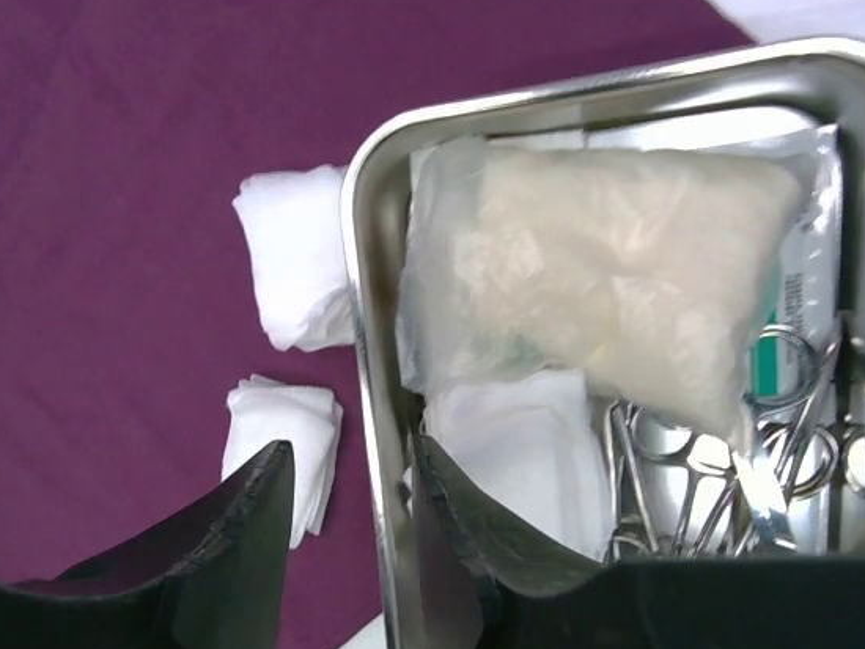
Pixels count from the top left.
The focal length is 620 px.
The dark purple cloth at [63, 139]: nearer than 15 cm to the end effector's fingertips? (Y/N)
Answer: N
Robot, how far are your fingertips from the shiny tray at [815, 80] in cm?
Answer: 16.7
